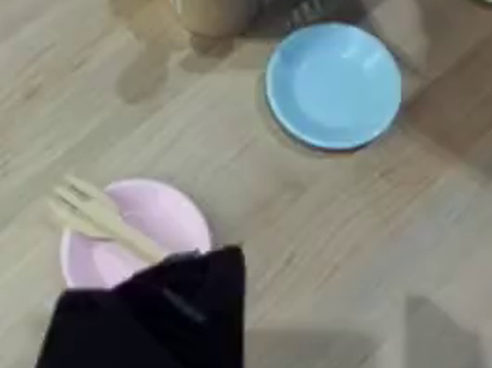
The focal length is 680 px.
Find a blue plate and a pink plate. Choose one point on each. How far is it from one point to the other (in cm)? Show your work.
Blue plate: pixel (333, 82), depth: about 40.0 cm
Pink plate: pixel (160, 210), depth: about 36.8 cm
Difference across the image: about 12.4 cm
Depth difference = 40.0 - 36.8 = 3.2 cm
Total distance = sqrt(difference across the image^2 + depth difference^2) = sqrt(12.4^2 + 3.2^2) = 12.8 cm
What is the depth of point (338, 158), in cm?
39.1
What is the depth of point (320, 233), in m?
0.380
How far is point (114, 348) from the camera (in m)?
0.160
